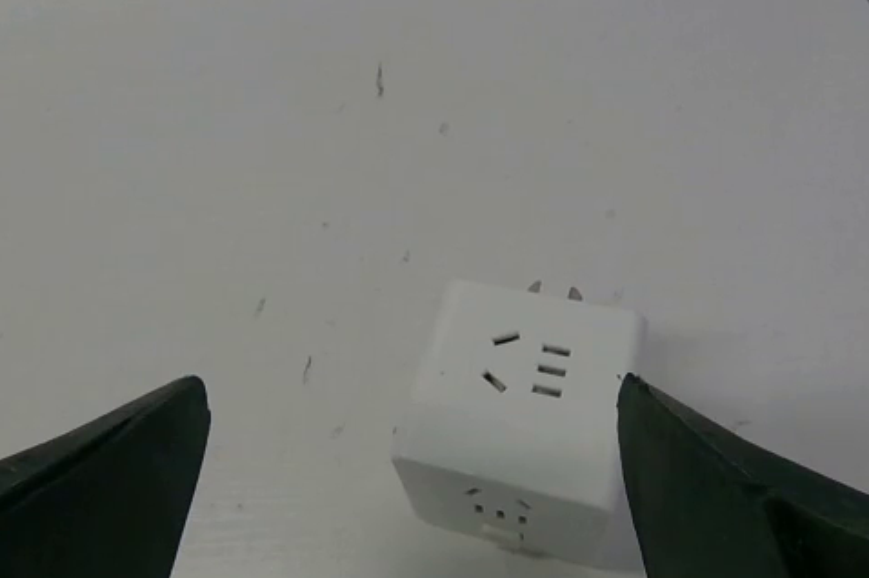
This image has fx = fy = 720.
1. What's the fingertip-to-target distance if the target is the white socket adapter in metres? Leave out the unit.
0.048
